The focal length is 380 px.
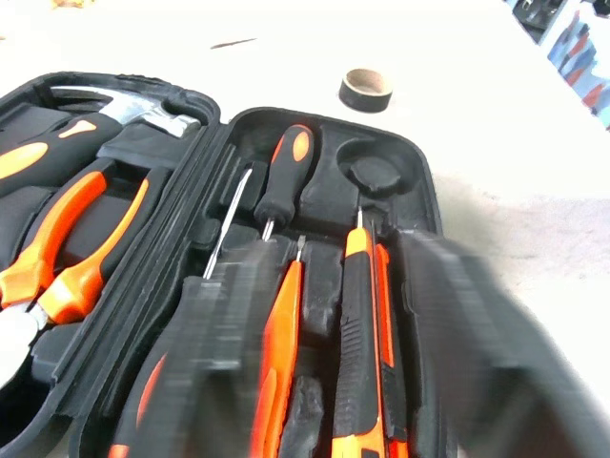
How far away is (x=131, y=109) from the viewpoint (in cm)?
25.6

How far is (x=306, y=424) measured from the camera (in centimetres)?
14.7

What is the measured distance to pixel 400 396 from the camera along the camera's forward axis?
0.520 feet

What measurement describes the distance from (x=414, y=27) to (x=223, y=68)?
26.9 centimetres

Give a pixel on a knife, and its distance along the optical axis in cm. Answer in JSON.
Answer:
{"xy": [355, 334], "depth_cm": 16.5}

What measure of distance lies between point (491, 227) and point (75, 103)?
30.6 cm

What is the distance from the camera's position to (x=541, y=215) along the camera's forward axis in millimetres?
277

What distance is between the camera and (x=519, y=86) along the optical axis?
1.339 feet

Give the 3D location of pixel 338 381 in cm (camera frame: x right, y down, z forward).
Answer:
(1.3, 6.2, 15.5)

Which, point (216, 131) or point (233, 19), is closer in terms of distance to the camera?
point (216, 131)

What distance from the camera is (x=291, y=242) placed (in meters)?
0.201

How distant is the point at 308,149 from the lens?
25.1 cm

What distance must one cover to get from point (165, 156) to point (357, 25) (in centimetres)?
34.3

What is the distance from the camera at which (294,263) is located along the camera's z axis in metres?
0.195

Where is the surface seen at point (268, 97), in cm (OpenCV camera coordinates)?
(-3.5, -11.7, 33.3)

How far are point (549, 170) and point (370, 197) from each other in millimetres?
184

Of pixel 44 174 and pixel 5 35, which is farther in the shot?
pixel 5 35

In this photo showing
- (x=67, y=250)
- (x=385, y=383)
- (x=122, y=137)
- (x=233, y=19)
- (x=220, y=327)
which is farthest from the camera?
(x=233, y=19)
